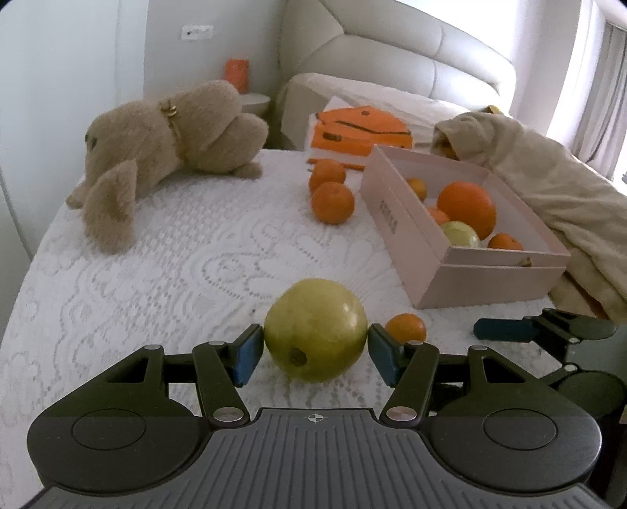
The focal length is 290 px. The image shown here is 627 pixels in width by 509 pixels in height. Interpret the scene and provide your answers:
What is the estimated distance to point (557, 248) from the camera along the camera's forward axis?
25.0cm

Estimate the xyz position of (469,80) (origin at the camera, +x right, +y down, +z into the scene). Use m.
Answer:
(1.042, -1.210, 1.497)

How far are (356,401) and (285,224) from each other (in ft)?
0.599

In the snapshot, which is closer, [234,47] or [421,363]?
[421,363]

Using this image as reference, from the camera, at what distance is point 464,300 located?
0.237 metres

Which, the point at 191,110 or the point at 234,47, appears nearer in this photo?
the point at 191,110

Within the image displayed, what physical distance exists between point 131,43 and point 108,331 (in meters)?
1.395

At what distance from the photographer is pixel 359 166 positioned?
41.0cm

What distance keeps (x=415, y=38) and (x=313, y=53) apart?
64.1 cm

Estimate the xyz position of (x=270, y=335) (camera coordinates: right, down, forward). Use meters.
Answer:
(-0.020, 0.035, 0.131)

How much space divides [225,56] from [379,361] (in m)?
1.665

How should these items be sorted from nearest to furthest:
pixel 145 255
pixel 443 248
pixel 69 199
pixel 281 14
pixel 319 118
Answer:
pixel 443 248
pixel 145 255
pixel 69 199
pixel 319 118
pixel 281 14

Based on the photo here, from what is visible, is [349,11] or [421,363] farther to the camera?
[349,11]

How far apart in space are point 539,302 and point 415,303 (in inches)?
7.33

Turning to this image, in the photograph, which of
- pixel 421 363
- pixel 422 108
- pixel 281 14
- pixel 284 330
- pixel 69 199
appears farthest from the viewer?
pixel 281 14

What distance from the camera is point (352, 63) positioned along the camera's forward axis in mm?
1267

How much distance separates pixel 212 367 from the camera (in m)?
0.080

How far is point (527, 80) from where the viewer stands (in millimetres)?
1676

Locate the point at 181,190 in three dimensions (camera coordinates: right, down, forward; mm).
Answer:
(-154, -80, 307)

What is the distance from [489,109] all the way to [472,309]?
2129mm

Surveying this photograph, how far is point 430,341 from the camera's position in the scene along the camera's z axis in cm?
20.9

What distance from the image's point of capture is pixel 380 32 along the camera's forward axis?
47.17 inches

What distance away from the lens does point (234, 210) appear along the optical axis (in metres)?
0.294
